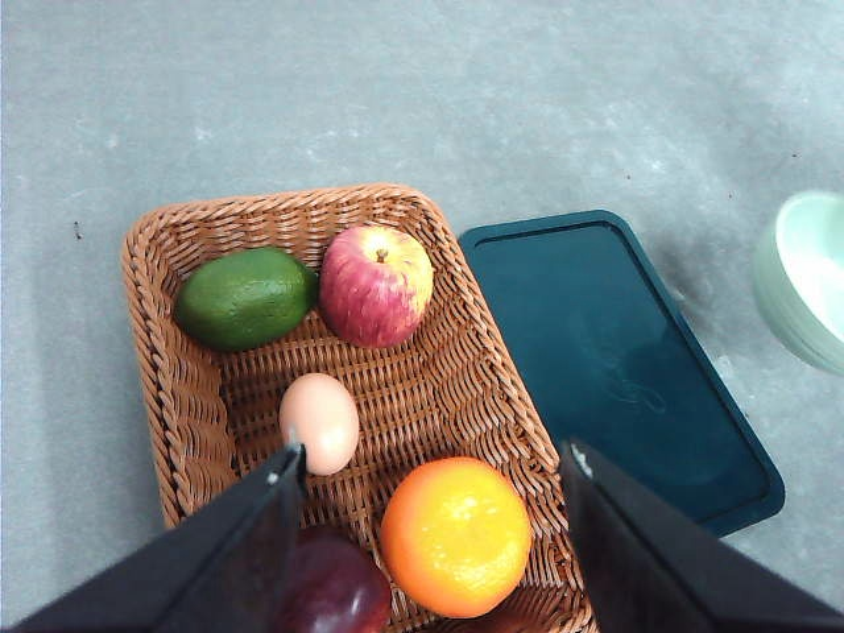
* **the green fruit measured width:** 0.055 m
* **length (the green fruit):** 0.083 m
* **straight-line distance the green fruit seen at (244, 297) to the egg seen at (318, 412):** 0.079 m
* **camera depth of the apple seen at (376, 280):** 0.347 m
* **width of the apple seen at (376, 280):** 0.067 m
